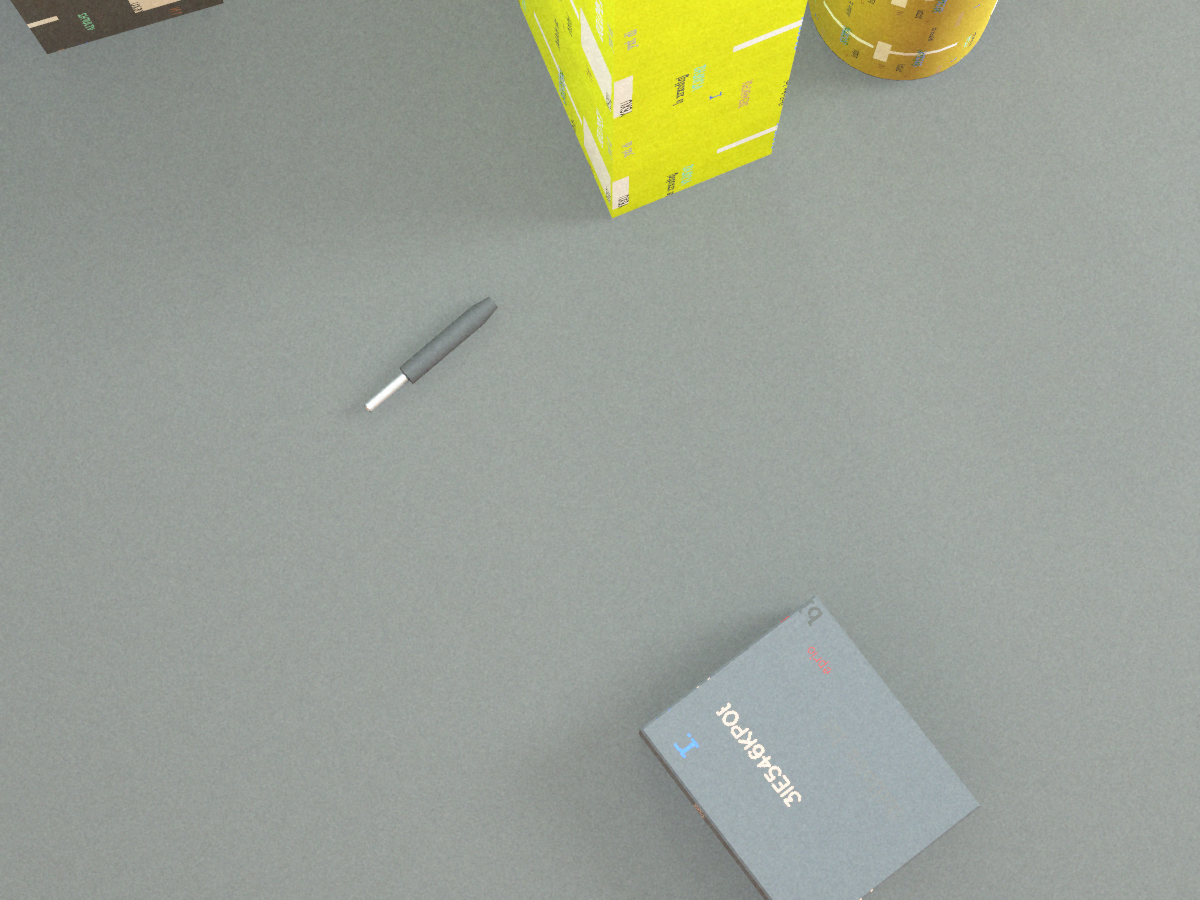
- Camera distance of the box near (808,764)? Answer in a sentence.
- It's 0.761 metres away.
- Find the distance between the plug near (436,350) and the camera. Tell me briefly.
- Depth: 0.807 metres.
- What is the distance between the camera and the surface at (793,673)? Tell me briefly.
- 0.766 metres, roughly.
- I need the actual distance from the surface at (793,673) to the plug near (436,350), not the on-screen one. Tell me briefly.
- Best guess: 0.167 metres.
- Camera distance of the surface at (908,791)? Answer in a sentence.
- The camera is 0.760 metres from the surface at (908,791).
- depth from camera for the surface at (764,633)
Tell me briefly.
- About 0.797 metres.
- How far away does the surface at (795,101) sit from the point where this was shot? Answer in a sentence.
- It's roughly 0.831 metres from the lens.
